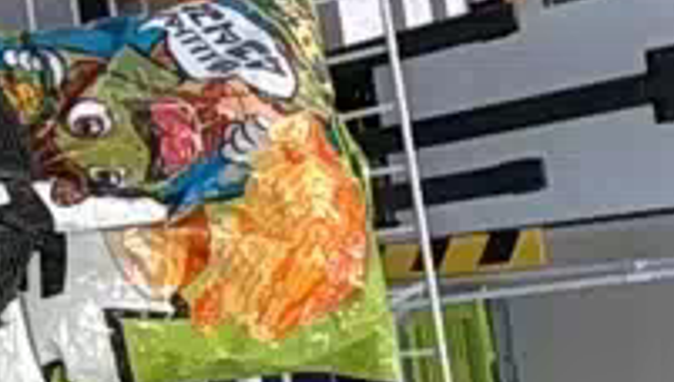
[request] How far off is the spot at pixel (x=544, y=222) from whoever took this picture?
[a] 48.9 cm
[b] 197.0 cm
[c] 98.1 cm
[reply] [b] 197.0 cm
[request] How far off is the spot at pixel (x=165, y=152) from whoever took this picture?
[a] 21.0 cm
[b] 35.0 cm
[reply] [a] 21.0 cm
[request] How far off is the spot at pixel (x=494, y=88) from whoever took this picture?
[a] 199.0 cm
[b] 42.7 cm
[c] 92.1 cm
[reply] [a] 199.0 cm
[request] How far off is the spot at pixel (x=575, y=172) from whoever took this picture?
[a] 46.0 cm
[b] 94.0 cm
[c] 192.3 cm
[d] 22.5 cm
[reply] [c] 192.3 cm
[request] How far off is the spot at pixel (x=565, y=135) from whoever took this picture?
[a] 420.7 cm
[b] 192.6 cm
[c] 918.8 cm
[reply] [b] 192.6 cm
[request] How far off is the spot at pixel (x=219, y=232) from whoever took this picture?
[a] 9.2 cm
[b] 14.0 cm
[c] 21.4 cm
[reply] [c] 21.4 cm
